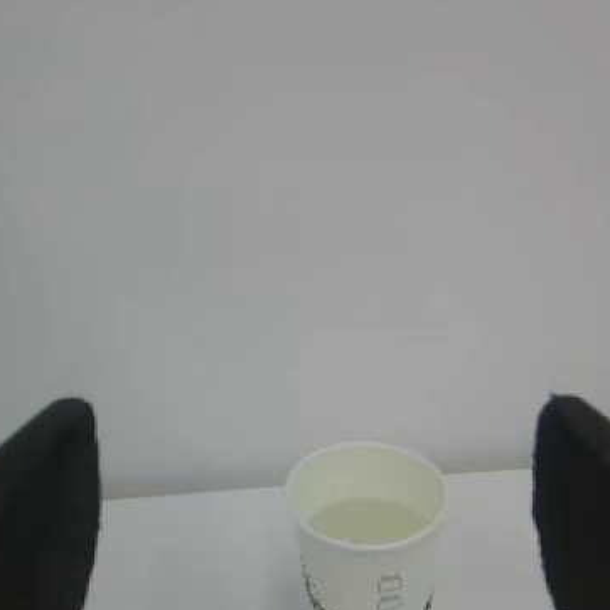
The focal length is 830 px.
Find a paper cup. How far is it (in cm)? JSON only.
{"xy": [368, 556], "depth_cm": 38.4}
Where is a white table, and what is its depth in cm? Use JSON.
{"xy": [201, 572], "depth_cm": 54.5}
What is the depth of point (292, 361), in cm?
61.6
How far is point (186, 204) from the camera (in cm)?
56.2
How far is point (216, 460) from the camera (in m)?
0.649
